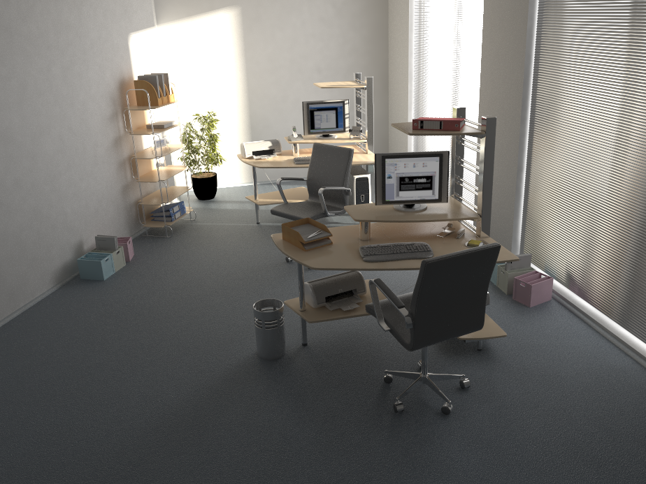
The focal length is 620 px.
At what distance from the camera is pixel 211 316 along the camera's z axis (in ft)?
16.2

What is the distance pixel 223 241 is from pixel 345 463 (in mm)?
3636

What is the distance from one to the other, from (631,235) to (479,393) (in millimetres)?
1509

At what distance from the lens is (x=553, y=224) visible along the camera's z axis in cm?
505

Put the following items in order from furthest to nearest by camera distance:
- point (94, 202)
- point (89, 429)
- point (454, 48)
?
point (454, 48) → point (94, 202) → point (89, 429)

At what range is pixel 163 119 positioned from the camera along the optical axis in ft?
23.7

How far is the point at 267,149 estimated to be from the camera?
6.90m

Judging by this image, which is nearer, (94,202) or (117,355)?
(117,355)

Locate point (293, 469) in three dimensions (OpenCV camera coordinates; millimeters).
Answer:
(-155, 1196, 3273)

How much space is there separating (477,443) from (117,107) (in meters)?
4.83

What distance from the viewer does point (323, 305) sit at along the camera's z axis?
438 centimetres

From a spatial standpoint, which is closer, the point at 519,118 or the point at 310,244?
the point at 310,244

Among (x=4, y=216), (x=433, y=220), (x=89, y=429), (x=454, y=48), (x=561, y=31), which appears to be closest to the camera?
(x=89, y=429)

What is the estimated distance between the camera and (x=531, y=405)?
3.69m

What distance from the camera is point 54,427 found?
3.69 m

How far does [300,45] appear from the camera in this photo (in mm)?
8125

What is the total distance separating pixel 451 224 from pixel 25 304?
11.6 feet

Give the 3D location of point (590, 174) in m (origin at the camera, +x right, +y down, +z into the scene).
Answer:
(1.95, -0.49, 4.49)

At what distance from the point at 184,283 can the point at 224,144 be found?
128 inches

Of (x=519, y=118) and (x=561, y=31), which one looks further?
(x=519, y=118)

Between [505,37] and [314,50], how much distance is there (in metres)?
3.41

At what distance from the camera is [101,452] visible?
347cm

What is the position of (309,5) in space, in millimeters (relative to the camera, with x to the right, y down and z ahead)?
(-175, -3060, 7970)
